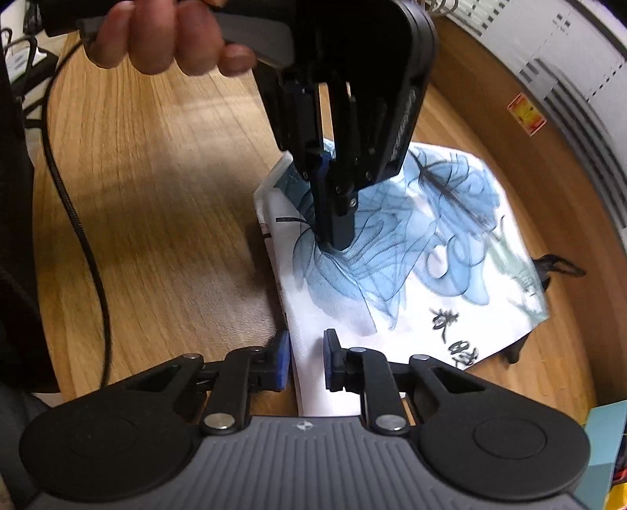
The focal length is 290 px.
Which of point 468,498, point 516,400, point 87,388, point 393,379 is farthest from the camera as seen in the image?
point 87,388

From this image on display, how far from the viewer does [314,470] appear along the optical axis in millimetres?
42

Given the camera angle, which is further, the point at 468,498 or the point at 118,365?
the point at 118,365

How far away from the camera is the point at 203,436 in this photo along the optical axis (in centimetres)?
5.0

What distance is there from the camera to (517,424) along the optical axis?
0.151 feet

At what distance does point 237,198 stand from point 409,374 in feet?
0.524

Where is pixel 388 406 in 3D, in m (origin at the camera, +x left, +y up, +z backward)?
(-0.018, -0.033, -0.064)

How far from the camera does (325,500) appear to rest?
3.7cm

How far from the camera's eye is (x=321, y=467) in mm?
43

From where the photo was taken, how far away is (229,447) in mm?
46

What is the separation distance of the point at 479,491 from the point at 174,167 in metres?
0.231

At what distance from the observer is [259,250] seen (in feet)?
0.605

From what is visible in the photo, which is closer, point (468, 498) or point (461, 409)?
point (468, 498)

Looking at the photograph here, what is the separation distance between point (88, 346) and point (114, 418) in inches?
4.62

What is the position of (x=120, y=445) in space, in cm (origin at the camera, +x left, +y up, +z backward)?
(3.9, -3.5, -4.0)

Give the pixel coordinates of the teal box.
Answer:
(604, 436)

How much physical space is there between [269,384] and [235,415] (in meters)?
0.033

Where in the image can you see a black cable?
(70,204)

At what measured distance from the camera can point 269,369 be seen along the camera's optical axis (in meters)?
0.092
